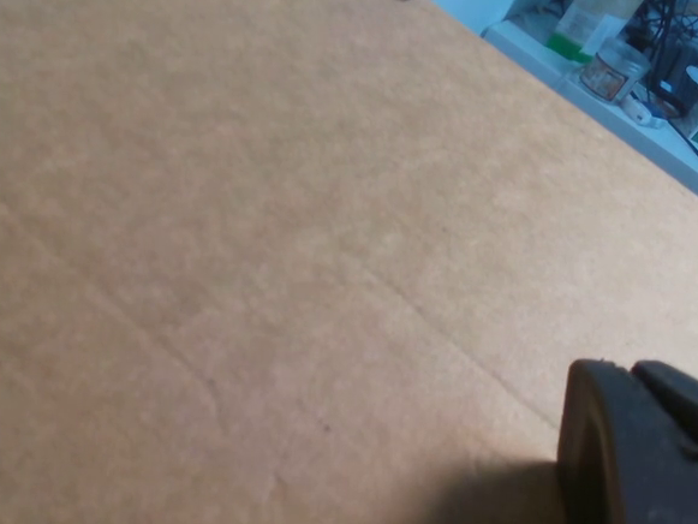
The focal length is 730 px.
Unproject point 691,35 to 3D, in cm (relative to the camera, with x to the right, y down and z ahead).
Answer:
(73.2, -48.5, 157.4)

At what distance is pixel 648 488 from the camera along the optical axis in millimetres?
80

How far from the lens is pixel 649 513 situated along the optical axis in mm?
75

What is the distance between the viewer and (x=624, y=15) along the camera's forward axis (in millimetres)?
1501

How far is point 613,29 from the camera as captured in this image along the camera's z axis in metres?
1.521

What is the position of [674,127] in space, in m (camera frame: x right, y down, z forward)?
(0.584, -0.241, 1.321)

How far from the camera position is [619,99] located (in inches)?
54.37

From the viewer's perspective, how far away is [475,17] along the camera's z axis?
1402 mm

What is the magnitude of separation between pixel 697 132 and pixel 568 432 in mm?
1327

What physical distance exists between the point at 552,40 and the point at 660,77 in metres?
0.277

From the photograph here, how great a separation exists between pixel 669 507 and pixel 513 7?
1.668 m

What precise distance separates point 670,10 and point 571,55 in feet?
1.015

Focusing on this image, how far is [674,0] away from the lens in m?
1.697

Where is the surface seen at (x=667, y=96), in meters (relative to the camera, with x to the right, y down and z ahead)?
(0.593, -0.308, 1.373)

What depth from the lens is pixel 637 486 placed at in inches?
3.17

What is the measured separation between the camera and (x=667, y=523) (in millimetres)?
73
